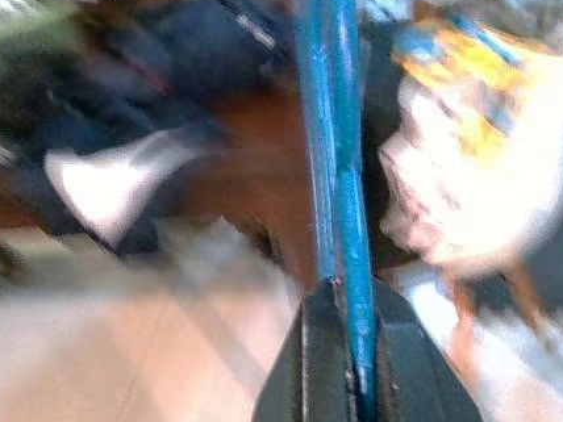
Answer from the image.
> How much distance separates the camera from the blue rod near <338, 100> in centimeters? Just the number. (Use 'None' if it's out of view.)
9.6
